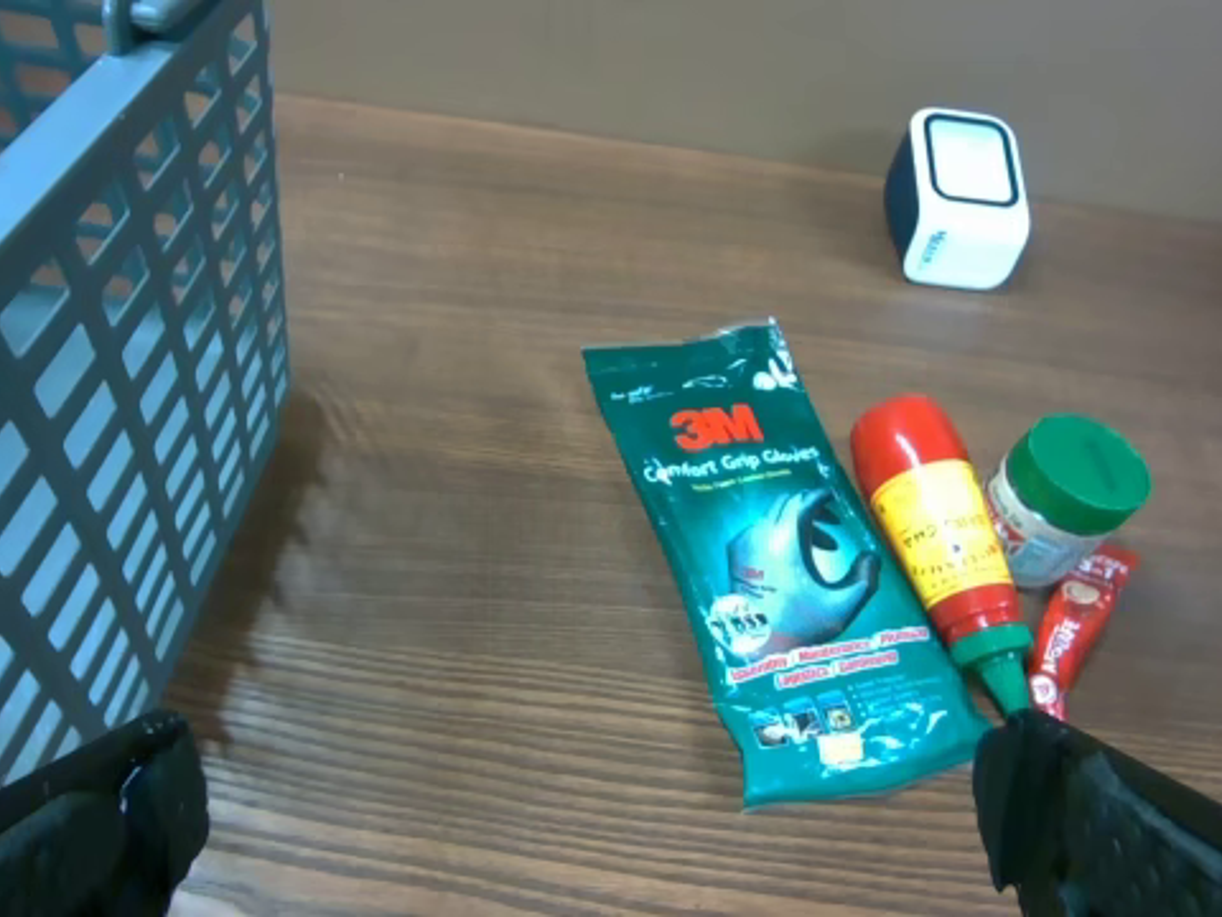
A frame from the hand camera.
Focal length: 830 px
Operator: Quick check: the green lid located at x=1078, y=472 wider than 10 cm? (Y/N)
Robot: N
